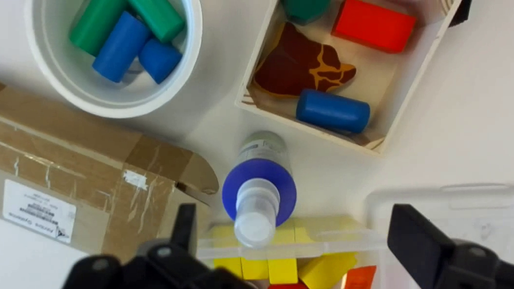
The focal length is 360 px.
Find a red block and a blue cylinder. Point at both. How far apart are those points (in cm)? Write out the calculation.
Red block: at (372, 26), depth ≈ 30.2 cm
Blue cylinder: at (329, 111), depth ≈ 32.5 cm
Difference in the image plane ≈ 7.4 cm
Depth difference = 32.5 - 30.2 = 2.3 cm
Distance = √(difference in the image plane² + depth difference²) = √(7.4² + 2.3²) = 7.7 cm
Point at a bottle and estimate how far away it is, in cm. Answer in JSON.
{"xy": [259, 186], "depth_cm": 24.0}
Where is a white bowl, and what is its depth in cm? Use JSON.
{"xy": [132, 98], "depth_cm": 33.9}
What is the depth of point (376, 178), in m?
0.370
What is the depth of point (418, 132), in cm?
35.3
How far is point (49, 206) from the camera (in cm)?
35.7
